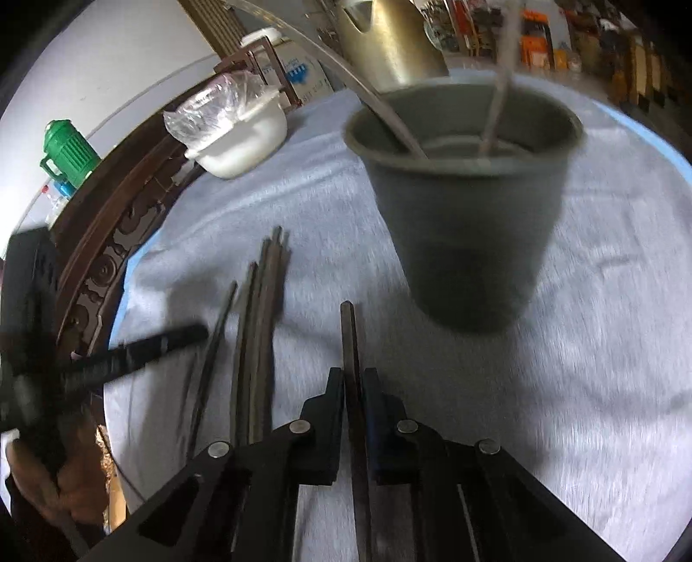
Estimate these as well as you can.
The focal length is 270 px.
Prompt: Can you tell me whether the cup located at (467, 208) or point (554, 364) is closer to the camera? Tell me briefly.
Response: the cup located at (467, 208)

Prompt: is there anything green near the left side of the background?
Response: Yes, there's a green pitcher-like container at the upper left.

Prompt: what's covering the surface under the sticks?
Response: A wrinkled grey-blue cloth.

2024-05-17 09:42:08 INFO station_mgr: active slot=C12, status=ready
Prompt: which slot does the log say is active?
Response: Slot C12

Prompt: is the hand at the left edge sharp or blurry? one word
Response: Blurry

